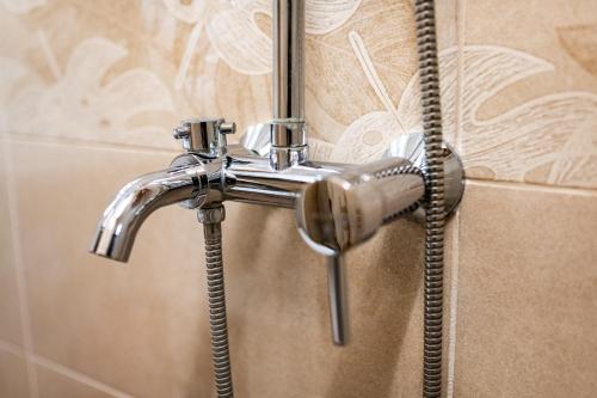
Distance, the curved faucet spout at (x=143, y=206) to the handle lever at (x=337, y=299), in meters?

0.157 m

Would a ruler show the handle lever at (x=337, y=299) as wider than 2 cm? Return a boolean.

false

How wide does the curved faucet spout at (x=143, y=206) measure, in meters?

0.025 m

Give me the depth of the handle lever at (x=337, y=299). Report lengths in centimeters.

51.0 cm

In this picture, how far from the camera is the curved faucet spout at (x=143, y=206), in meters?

0.583 m

